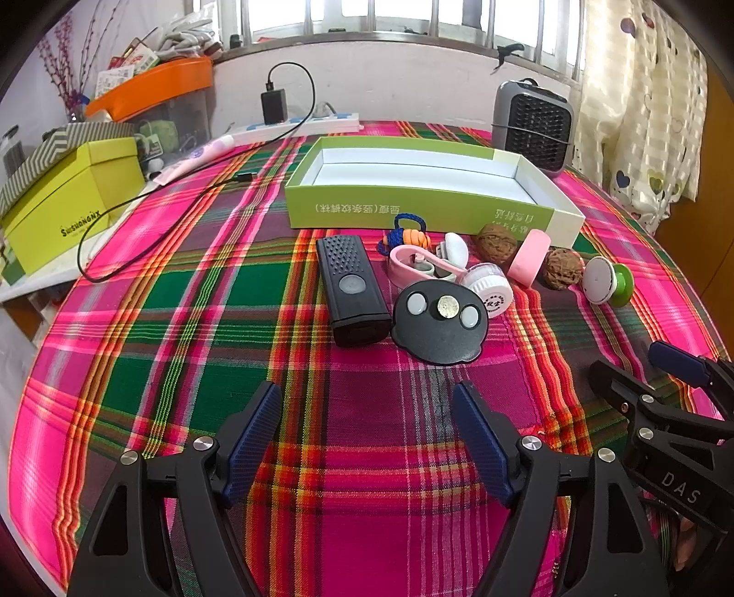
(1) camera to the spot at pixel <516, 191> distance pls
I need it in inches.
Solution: 10 in
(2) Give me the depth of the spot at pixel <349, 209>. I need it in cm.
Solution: 19 cm
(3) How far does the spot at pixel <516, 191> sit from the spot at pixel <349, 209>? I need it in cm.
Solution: 20 cm
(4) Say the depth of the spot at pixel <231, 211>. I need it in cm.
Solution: 23 cm
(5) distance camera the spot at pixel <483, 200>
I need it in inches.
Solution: 7 in
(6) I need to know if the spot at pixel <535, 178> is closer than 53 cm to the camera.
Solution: yep
